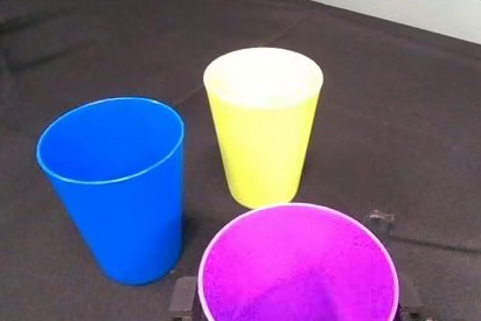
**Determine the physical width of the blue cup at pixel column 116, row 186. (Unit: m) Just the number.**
0.056

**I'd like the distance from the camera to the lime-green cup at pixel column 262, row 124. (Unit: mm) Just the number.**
228

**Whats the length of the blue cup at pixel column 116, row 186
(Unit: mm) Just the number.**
92

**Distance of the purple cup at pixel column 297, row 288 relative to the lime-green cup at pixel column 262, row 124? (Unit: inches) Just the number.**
3.2

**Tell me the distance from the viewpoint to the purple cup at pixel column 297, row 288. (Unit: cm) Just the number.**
18.4

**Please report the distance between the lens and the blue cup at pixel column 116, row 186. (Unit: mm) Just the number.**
182

